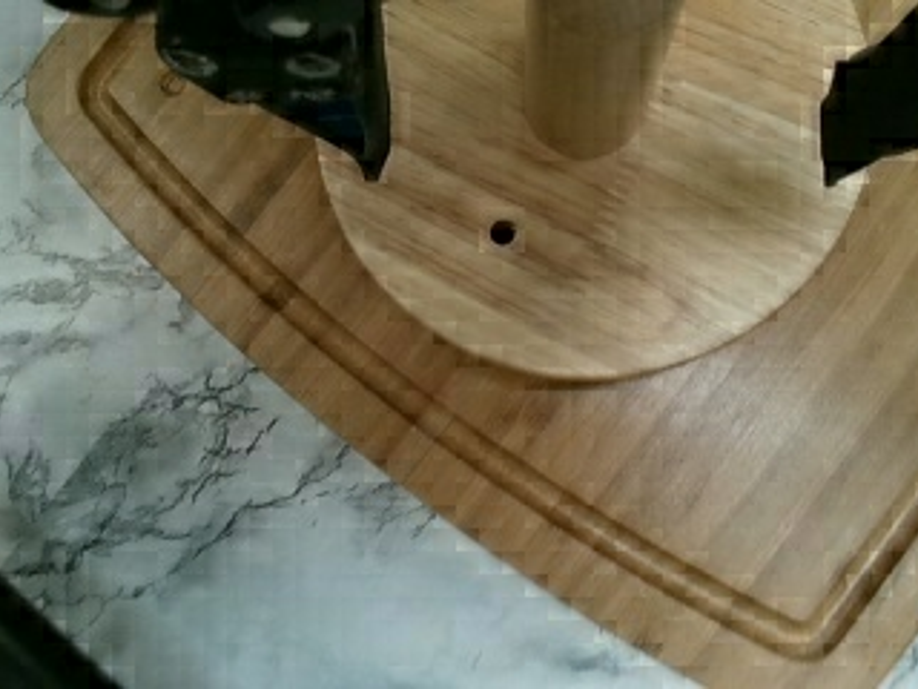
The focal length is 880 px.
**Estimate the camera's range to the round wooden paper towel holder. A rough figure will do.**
224 millimetres

